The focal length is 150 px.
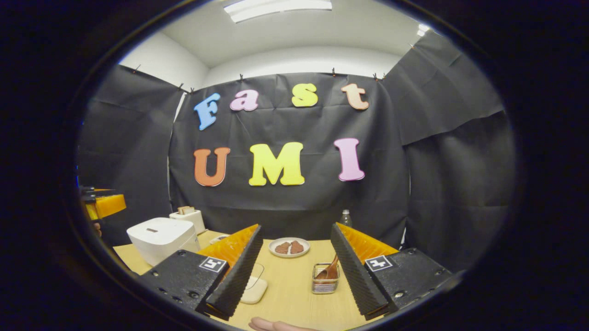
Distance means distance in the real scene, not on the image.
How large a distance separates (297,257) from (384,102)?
1.39 meters

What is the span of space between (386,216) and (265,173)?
88.0 cm

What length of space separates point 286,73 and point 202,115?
841 mm

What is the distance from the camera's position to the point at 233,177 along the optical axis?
91.7cm

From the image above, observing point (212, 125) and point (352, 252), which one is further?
point (212, 125)

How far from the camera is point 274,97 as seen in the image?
3.388 ft

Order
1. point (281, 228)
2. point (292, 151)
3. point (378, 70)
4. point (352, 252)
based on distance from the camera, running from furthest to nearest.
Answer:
1. point (378, 70)
2. point (292, 151)
3. point (281, 228)
4. point (352, 252)

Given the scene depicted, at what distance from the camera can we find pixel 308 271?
0.43 m

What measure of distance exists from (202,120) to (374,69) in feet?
6.26

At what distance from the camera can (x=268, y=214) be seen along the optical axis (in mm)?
866

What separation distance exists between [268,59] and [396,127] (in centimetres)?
170.1

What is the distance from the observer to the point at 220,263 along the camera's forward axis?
63 millimetres

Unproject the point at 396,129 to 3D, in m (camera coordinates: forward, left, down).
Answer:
(0.887, -0.773, -0.335)

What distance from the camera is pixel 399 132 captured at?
0.88 m

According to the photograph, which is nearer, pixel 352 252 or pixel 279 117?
pixel 352 252

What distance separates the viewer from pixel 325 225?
2.750ft

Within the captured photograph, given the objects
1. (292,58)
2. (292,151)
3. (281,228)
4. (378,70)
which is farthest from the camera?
(292,58)

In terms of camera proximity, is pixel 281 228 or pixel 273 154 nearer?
pixel 281 228

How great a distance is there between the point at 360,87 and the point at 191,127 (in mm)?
1459

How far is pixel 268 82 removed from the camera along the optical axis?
3.472 feet

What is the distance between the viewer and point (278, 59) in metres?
1.33

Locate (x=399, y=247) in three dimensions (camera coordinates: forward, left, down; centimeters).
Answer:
(74.6, -79.8, 68.7)

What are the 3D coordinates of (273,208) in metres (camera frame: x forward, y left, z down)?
(0.876, 0.133, 0.279)
